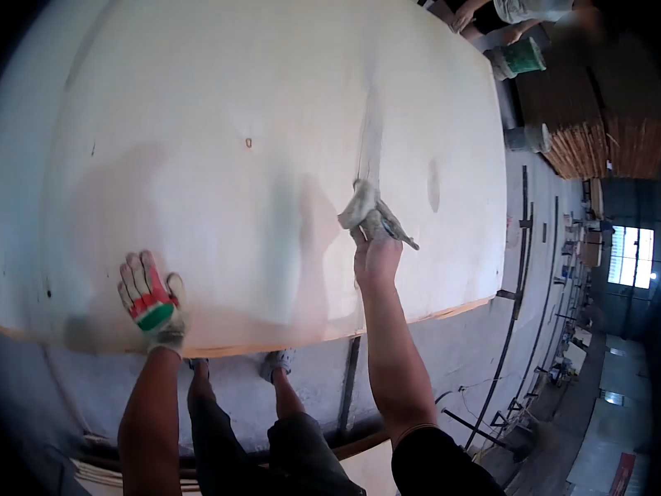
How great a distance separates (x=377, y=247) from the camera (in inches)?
15.89

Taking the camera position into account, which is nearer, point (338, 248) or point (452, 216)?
point (338, 248)

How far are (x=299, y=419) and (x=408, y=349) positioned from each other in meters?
0.605

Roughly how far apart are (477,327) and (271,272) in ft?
7.135

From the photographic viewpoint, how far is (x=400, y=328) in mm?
383

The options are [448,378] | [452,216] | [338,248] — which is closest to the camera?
[338,248]

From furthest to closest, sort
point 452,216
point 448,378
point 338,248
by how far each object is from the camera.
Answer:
point 448,378 → point 452,216 → point 338,248

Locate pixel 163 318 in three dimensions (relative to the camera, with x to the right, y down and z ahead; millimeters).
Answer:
(-319, 131, 390)

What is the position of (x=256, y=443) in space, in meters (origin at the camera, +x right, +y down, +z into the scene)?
(-0.475, 1.170, 1.142)

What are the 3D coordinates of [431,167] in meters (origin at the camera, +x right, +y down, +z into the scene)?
(0.308, -0.248, 0.706)

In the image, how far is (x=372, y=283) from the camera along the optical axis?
1.324ft

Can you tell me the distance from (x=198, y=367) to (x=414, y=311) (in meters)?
0.908

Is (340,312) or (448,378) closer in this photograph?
(340,312)

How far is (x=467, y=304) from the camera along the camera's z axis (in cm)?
84.1

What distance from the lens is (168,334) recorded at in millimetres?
388

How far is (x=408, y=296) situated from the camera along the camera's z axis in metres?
0.715

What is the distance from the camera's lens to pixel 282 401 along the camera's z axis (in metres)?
0.899

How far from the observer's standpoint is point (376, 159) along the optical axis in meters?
0.609

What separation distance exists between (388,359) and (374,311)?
0.081 metres

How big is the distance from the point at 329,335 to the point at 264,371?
29.57 inches

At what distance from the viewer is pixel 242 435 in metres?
1.103

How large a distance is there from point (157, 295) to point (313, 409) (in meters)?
1.297
